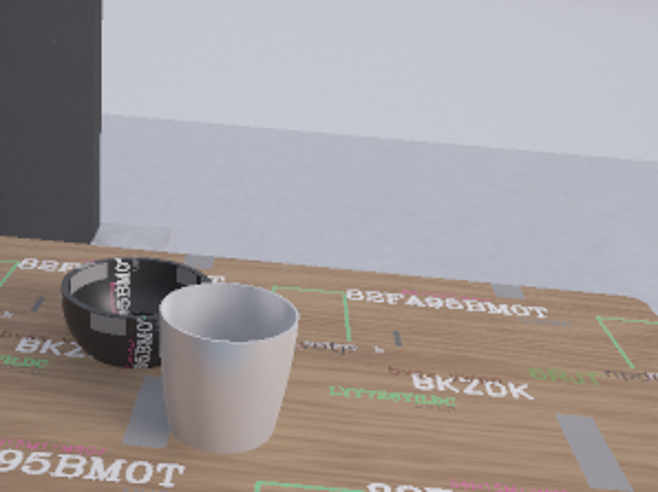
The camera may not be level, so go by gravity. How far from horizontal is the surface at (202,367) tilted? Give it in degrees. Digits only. 87
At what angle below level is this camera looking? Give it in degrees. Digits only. 20
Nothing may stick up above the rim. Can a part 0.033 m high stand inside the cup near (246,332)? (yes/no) Yes.
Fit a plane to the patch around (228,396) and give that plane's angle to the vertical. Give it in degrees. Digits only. 6
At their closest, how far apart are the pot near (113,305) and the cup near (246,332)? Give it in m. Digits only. 0.026
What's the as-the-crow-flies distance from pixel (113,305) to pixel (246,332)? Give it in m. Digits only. 0.141
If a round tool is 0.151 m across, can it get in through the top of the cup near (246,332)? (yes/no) No.
